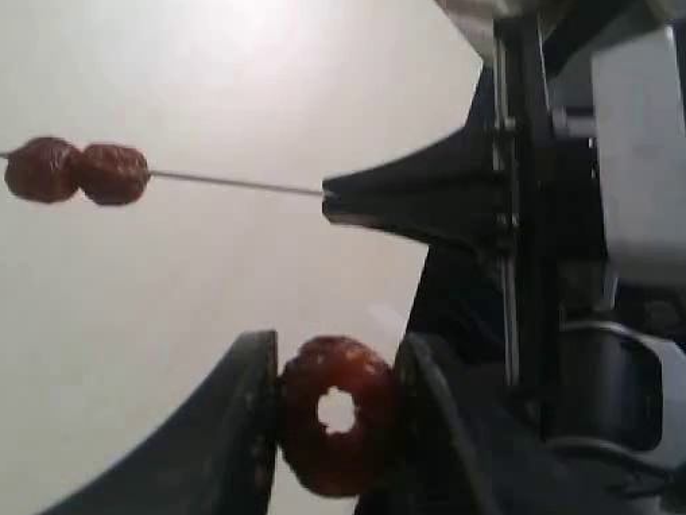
Looking at this photo, would you say the point at column 520, row 8 is nearer to the camera than the point at column 302, row 383?
A: Yes
B: No
Answer: B
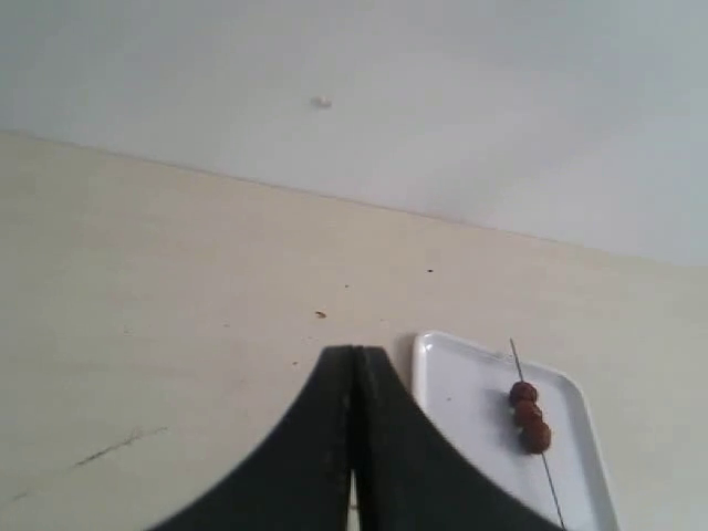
Looking at this photo, would you say the point at column 467, row 124 is nearer to the camera than the point at column 537, row 456?
A: No
B: Yes
Answer: A
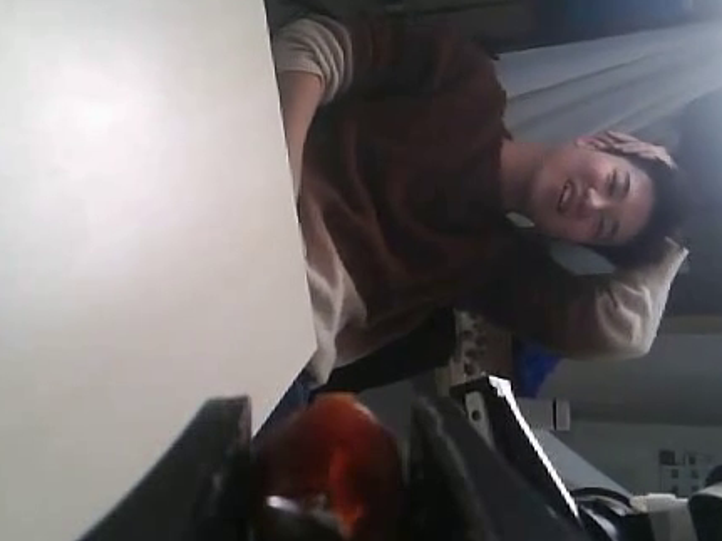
Looking at this photo, would you say the point at column 392, row 235 is nearer to the camera than the point at column 240, row 186?
A: Yes
B: No
Answer: B
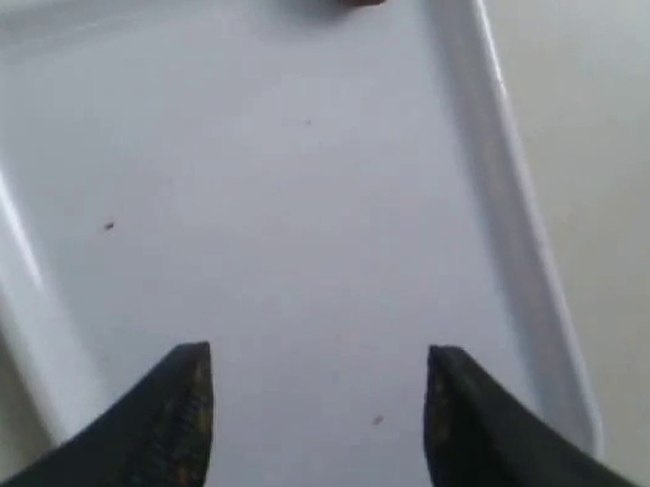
Looking at this photo, would you say the point at column 586, row 118 is nearer to the camera than the point at column 58, row 390?
A: Yes
B: No
Answer: B
